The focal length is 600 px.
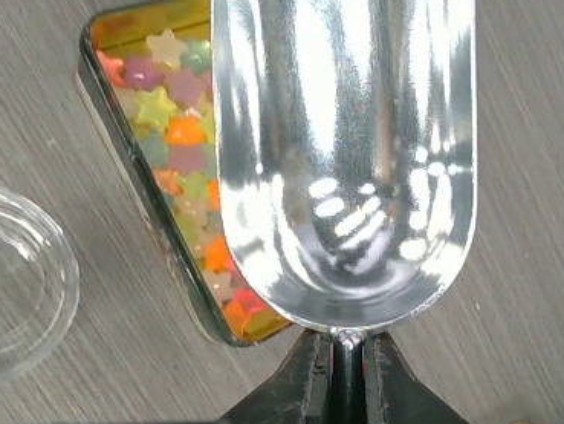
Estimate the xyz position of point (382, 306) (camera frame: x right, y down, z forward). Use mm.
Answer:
(22, 20, 126)

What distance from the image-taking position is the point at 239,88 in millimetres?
134

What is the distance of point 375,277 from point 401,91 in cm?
4.0

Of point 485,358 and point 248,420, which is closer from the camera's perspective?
point 248,420

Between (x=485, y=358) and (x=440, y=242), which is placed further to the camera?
(x=485, y=358)

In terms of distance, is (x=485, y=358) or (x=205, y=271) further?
(x=485, y=358)

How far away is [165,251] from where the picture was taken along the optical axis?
325 mm

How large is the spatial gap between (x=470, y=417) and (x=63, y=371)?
0.26m

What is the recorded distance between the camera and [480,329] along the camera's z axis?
0.41 metres

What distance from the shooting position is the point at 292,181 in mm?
131

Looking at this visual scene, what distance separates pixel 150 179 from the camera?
288mm

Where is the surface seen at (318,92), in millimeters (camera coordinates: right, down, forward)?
(8, -25, 129)

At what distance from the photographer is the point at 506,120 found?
1.473 ft

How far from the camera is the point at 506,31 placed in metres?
0.46

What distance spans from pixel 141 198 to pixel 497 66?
0.29 m

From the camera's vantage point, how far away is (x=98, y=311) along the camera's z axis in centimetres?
31.8
